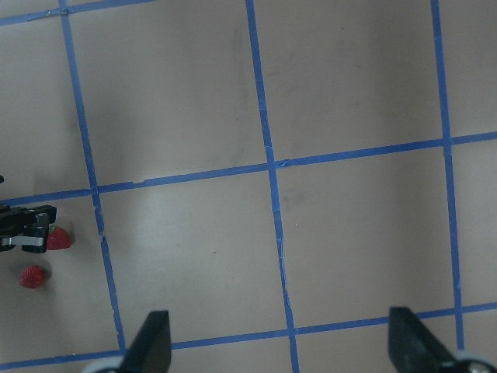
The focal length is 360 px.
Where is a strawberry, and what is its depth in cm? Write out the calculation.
Position in the image: (59, 240)
Opposite edges: (59, 227), (59, 249)
Size in pixels = 249 - 227 = 22 px
Actual size: about 3.0 cm
Depth = focal length * actual size / size in pixels = 360 * 3.0 / 22 = 49.1 cm
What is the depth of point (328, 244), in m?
0.499
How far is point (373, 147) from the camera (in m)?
0.483
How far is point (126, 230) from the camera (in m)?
0.498
